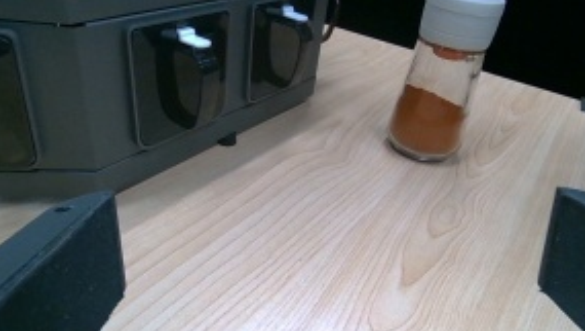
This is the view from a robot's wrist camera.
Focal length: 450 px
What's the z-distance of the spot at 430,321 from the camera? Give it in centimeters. The camera is 25.4 cm from the spot at 430,321.
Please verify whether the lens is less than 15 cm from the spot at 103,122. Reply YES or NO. NO.
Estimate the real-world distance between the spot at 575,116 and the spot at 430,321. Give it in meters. Just about 0.435 m.
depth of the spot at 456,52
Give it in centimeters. Somewhere near 37.1 cm.
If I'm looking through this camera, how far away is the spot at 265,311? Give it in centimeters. Maybe 24.7 cm.
